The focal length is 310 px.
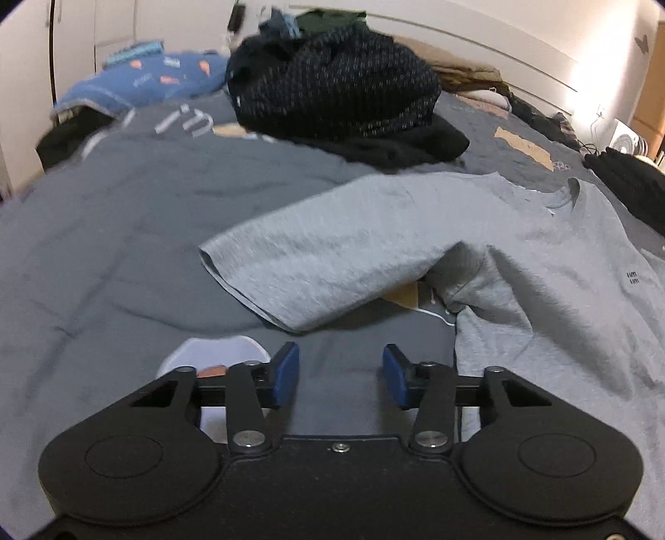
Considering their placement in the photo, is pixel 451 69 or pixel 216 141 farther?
pixel 451 69

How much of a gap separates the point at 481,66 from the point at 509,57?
1.101 ft

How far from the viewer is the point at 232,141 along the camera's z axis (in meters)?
0.379

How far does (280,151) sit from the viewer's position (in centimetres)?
37.1

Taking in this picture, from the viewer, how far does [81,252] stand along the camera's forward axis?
0.649 feet

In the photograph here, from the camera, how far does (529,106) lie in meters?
1.151

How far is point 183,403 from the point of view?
0.072 m

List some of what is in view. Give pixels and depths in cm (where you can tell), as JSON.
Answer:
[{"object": "blue patterned pillow", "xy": [146, 79], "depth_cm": 52.7}, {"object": "dark grey quilt", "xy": [125, 233], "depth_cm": 22.6}, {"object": "grey T-shirt", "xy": [520, 249]}]

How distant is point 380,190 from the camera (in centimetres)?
29.5

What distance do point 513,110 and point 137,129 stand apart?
1.480 meters

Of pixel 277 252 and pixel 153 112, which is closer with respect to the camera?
pixel 277 252

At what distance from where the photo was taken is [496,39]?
1145mm

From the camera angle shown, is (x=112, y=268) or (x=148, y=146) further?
(x=148, y=146)

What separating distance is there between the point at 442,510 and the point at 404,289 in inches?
7.55

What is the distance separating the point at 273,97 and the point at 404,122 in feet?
0.640

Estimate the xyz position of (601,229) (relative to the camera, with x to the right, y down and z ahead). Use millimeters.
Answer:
(394, -67, 345)

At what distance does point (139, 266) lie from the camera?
20.3 centimetres

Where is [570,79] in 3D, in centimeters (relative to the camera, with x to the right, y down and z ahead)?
(136.7, -115.8, 118.8)
